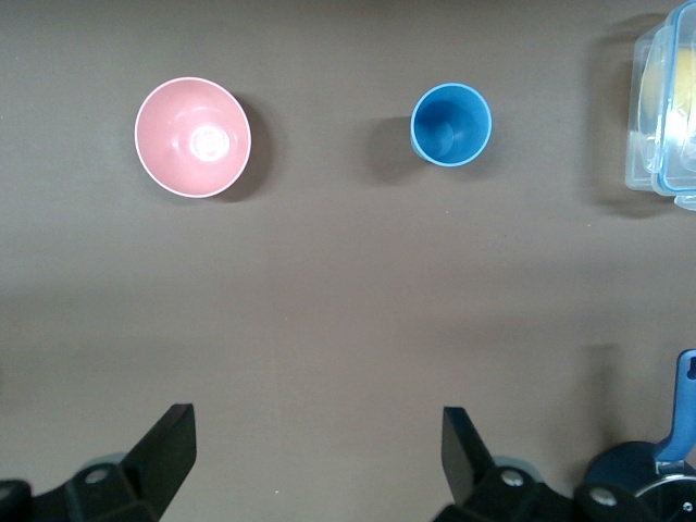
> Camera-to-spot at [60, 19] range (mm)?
Maybe 513 mm.
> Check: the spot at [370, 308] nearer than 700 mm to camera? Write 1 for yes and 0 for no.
1
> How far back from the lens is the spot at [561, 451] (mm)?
About 607 mm.
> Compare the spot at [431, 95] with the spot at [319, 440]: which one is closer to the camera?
The spot at [431, 95] is closer.
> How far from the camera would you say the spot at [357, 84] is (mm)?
Around 524 mm.
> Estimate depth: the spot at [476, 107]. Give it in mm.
It's 448 mm away.
